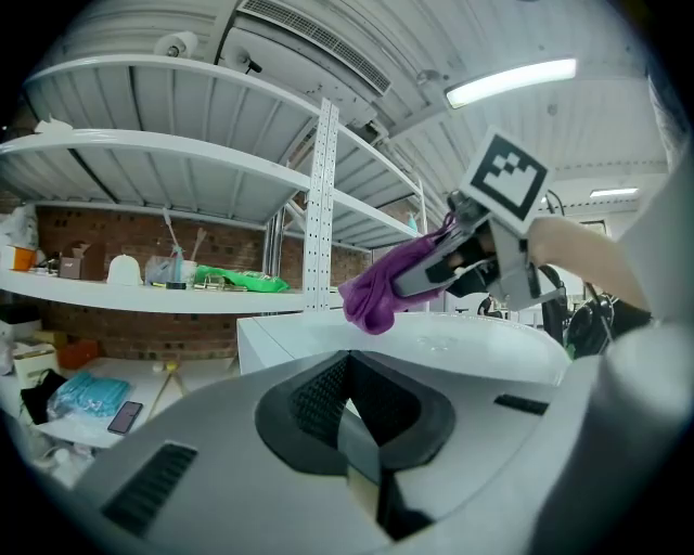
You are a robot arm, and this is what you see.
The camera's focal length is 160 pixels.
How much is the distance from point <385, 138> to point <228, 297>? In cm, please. 194.6 centimetres
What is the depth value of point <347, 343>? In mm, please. 190 millimetres
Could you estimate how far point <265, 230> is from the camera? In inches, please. 38.1 inches
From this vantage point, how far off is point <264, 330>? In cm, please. 22.8 centimetres
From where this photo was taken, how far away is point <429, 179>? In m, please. 2.454 metres
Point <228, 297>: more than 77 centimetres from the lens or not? No
